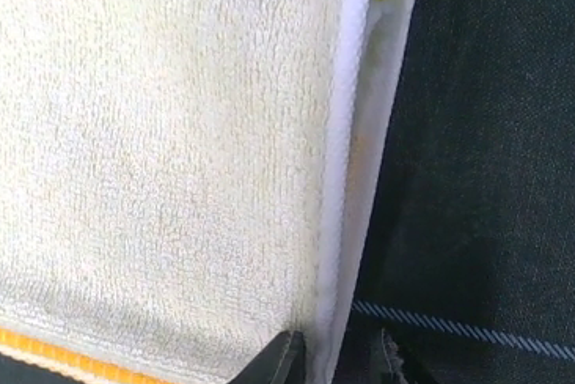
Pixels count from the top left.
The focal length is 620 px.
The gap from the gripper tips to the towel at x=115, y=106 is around 3.1 in.
